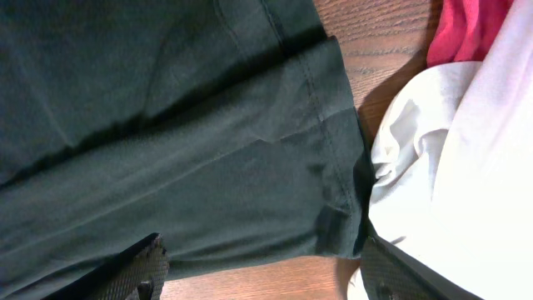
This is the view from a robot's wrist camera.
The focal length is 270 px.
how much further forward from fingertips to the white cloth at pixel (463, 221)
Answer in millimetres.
51 mm.

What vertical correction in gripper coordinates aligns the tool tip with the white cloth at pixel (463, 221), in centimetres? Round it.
3 cm down.

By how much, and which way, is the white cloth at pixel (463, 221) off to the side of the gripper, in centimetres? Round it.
11 cm right.

